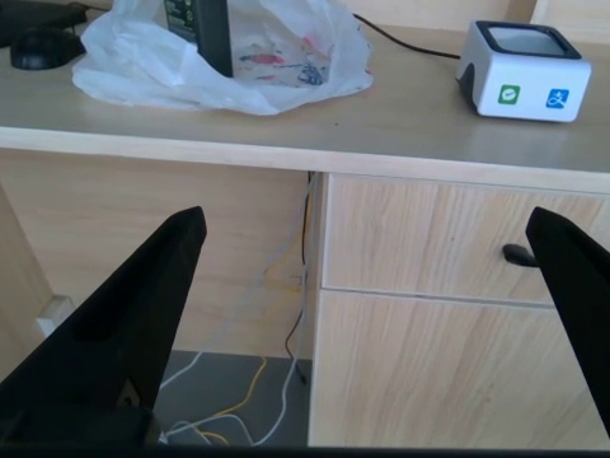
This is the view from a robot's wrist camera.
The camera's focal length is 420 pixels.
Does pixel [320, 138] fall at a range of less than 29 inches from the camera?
yes
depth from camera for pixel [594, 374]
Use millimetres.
~90 millimetres
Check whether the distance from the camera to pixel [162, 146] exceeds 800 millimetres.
no
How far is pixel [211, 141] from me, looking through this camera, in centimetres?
~34.1 centimetres
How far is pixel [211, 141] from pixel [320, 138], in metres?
~0.088 metres
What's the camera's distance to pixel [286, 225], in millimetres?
~923 millimetres
